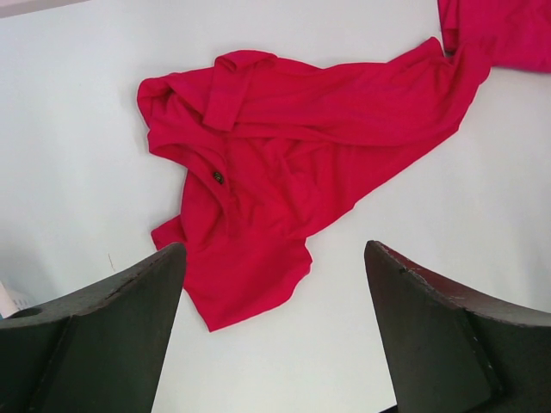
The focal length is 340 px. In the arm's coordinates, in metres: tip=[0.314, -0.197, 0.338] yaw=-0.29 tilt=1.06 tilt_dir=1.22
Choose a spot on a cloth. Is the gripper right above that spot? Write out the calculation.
Cloth: pixel (281, 141)
Going straight down, the gripper lands at: (253, 263)
Offset right in the picture: about 0.041 m
Offset up in the picture: about 0.172 m
Picture right, in the arm's axes = (cos(yaw), sin(yaw)) = (cos(-0.29), sin(-0.29)) = (0.958, -0.286)
Picture up, in the arm's axes = (-sin(yaw), cos(yaw)) = (0.286, 0.958)
Move = offset right * picture right + offset up * picture up = 0.041 * (0.958, -0.286) + 0.172 * (0.286, 0.958) = (0.088, 0.153) m
New position = tip + move = (0.314, -0.197) + (0.088, 0.153) = (0.402, -0.044) m
Distance to move = sqrt(0.088^2 + 0.153^2) = 0.177 m
Lined up (within 0.02 m)? 0.177 >= 0.02, so no
